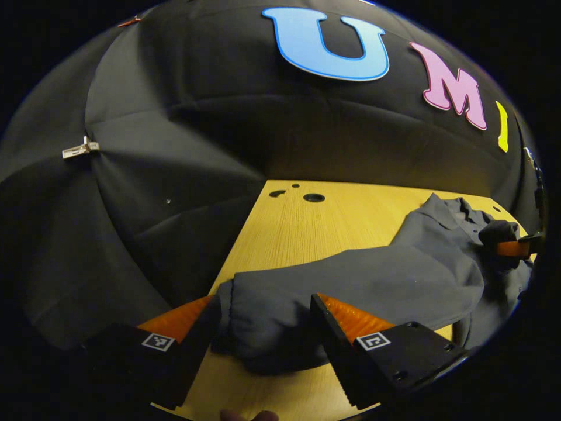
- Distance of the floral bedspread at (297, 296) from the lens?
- not in the image
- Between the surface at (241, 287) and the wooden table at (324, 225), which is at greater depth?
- the wooden table at (324, 225)
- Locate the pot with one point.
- not in the image
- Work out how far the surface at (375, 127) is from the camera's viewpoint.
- 16.0 inches
